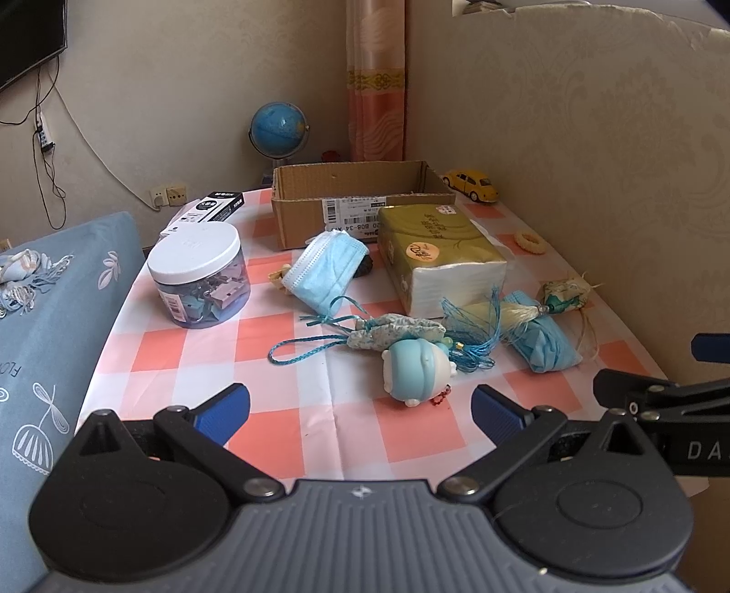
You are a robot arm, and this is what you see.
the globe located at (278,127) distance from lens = 103.1 cm
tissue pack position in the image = (440,255)
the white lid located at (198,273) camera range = 28.0 cm
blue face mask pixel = (326,269)
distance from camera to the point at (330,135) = 126.7 cm
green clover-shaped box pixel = Can't see any green clover-shaped box
